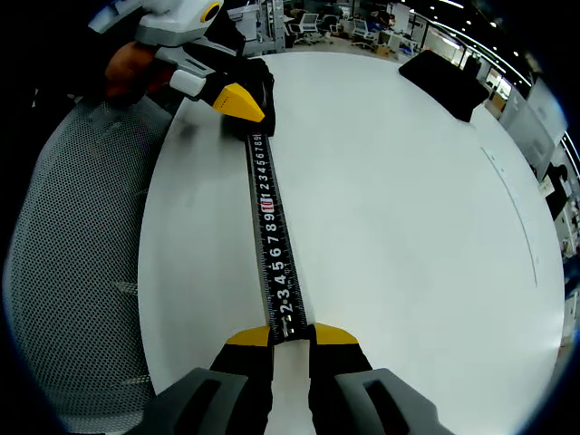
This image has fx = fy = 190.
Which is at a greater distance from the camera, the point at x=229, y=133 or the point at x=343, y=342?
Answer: The point at x=229, y=133, it's more distant.
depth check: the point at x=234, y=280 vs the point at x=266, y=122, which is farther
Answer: It's the point at x=266, y=122.
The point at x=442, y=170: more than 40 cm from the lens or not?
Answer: no
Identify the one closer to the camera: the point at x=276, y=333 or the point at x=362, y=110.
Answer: The point at x=276, y=333 is closer.
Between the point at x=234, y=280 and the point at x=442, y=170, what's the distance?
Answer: About 24.6 cm.
